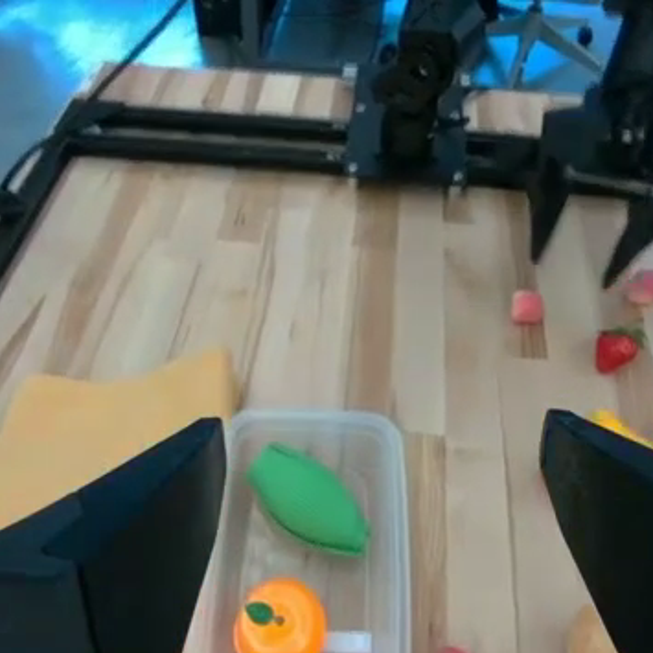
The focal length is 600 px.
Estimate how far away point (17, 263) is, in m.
0.556
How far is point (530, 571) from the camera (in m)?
0.398
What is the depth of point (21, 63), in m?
2.408
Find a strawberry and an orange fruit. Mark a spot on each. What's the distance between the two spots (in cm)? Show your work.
Strawberry: pixel (620, 341), depth ≈ 47.8 cm
Orange fruit: pixel (280, 624), depth ≈ 33.1 cm
Gap in the image plane ≈ 30.6 cm
Depth gap = 47.8 - 33.1 = 14.7 cm
Straight-line distance = √(gap in the image plane² + depth gap²) = √(30.6² + 14.7²) = 33.9 cm
